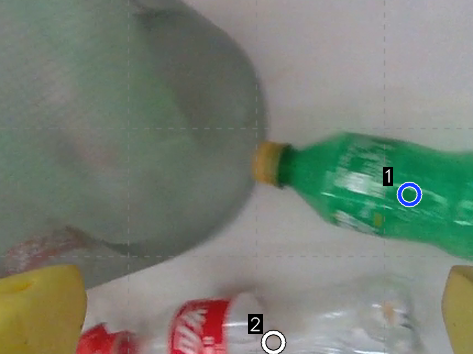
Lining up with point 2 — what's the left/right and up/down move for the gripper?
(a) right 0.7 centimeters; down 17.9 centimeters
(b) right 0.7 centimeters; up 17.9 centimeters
a

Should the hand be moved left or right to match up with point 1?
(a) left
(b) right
b

